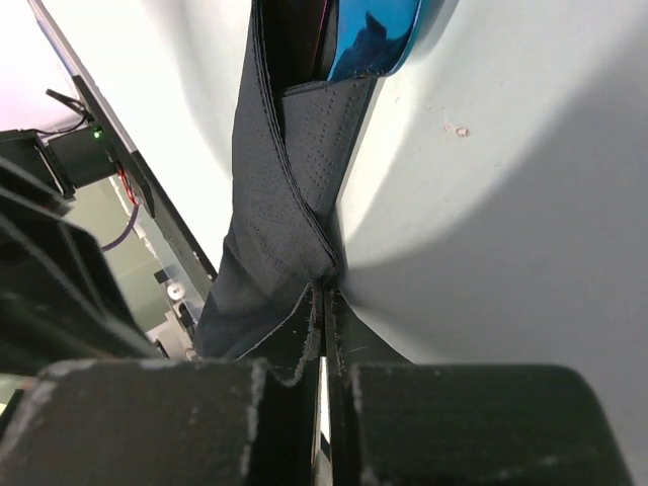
The gripper's remaining advance to be level with the napkin at (284,203) is 0.9 cm.
Aligning the TCP with the napkin at (284,203) requires a shift to the left.
To line the gripper up with the shiny blue utensil at (375,35), it needs to move 0.9 cm to the right.
